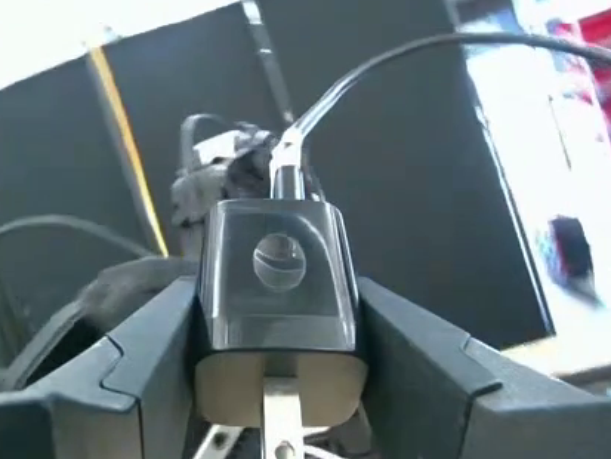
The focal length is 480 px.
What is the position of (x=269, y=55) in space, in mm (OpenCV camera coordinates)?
(-119, -571, 1562)

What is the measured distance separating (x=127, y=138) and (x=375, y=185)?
2.812 ft

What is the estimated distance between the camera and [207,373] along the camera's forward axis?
0.087 m

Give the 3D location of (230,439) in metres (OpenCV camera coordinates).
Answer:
(-0.030, 0.083, 0.190)

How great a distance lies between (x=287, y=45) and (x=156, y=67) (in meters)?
0.461

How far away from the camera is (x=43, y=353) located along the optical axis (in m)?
0.185

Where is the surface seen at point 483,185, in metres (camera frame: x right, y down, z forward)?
(0.505, -0.128, 1.473)

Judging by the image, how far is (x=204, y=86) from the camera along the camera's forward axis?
1594 millimetres

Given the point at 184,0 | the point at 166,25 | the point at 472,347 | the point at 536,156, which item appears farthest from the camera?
the point at 536,156

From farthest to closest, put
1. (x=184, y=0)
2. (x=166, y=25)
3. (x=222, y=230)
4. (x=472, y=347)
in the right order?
(x=184, y=0)
(x=166, y=25)
(x=222, y=230)
(x=472, y=347)

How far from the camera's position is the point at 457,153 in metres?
1.468

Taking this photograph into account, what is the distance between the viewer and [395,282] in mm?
1498

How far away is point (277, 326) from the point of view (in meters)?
0.087

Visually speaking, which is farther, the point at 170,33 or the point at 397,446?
the point at 170,33

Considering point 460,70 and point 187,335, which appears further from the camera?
point 460,70

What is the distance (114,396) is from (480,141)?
1.527 m

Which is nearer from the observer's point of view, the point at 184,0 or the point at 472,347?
the point at 472,347

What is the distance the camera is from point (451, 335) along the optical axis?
8.0 cm

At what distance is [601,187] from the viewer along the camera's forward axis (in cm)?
316.7

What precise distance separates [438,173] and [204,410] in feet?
4.758

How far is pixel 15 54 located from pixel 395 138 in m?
1.507

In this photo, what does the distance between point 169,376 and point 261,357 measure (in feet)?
0.063

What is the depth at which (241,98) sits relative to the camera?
5.214 ft
